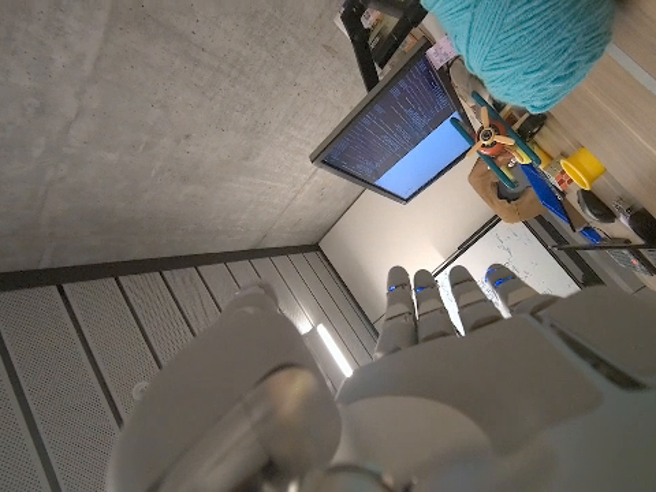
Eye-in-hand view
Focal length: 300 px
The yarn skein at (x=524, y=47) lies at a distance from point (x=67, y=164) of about 136 centimeters.
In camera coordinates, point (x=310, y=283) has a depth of 246 centimeters.
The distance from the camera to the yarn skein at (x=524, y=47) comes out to 22 centimeters.
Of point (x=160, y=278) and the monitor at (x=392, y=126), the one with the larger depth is point (x=160, y=278).
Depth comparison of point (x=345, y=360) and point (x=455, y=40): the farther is point (x=345, y=360).
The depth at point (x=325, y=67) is 144 centimeters.
